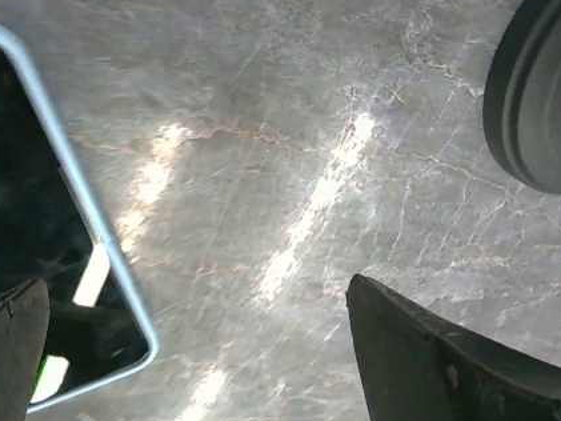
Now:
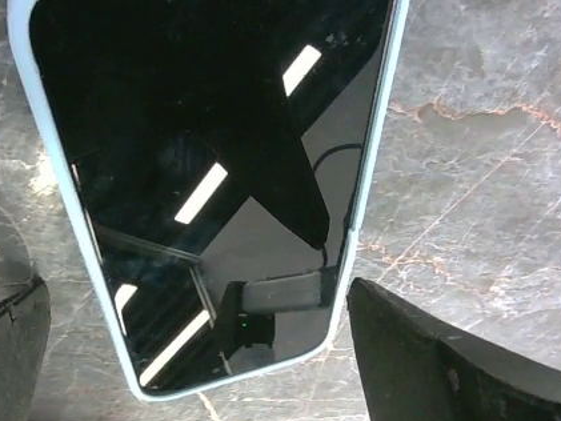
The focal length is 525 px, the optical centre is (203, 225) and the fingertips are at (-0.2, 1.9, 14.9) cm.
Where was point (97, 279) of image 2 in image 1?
out of view
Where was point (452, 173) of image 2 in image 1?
[198, 190]
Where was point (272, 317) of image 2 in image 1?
[86, 327]
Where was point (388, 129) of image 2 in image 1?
[111, 164]
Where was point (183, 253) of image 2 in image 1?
out of view
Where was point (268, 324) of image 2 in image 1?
[84, 333]
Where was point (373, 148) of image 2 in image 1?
[75, 177]
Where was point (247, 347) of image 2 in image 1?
[68, 357]
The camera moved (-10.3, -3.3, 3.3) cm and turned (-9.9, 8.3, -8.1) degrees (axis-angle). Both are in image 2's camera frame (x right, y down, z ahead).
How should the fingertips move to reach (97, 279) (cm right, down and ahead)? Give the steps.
Same point in image 1: out of view, so can't triangulate
Depth: about 13.5 cm
Right of the camera = (x - centre x) * depth / focal length = (97 - 203) * 13.5 / 525 = -2.7 cm
Down from the camera = (y - centre y) * depth / focal length = (279 - 225) * 13.5 / 525 = 1.4 cm
From the fingertips = (right, down, depth) - fingertips = (-2.7, 1.4, 13.5) - (-0.2, 1.9, 14.9) = (-2.5, -0.5, -1.4) cm
Is that point where the fingertips would close? maybe
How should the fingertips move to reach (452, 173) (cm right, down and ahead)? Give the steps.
Same point in image 1: (198, 190)
Lens distortion: small
Without the rotation = (198, 190) rotated by (9.9, -8.3, 8.1) degrees = (132, 90)
Shift in x = 132 - 452 = -320 px
Pixels from centre = 132 - 203 = -71 px
Depth = (focal length * move right - pixels from centre * move ahead) / shift = (525 * (-10.3) - (-71) * 3.3) / (-320) = (-5407.5 - (-234.3)) / (-320) = -5173.2 / (-320) = 16.2 cm
Right of the camera = (x - centre x) * depth / focal length = (452 - 203) * 16.2 / 525 = 7.7 cm
Down from the camera = (y - centre y) * depth / focal length = (173 - 225) * 16.2 / 525 = -1.6 cm
From the fingertips = (right, down, depth) - fingertips = (7.7, -1.6, 16.2) - (-0.2, 1.9, 14.9) = (7.9, -3.5, 1.3) cm
Is that point where the fingertips would close? no
